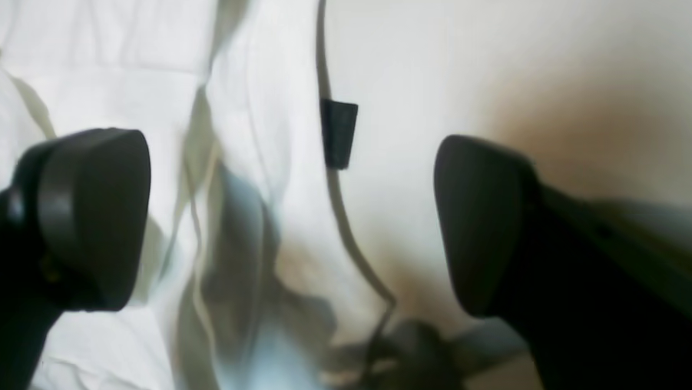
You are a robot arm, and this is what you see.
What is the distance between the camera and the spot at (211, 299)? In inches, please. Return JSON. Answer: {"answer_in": 6.7}
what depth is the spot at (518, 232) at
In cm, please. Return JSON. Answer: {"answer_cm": 7.2}
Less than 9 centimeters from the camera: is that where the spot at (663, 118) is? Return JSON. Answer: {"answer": false}
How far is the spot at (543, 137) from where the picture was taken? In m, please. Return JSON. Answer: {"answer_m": 0.123}
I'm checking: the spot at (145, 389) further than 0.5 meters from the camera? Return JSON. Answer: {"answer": false}
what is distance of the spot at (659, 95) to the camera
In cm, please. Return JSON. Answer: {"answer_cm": 11.4}
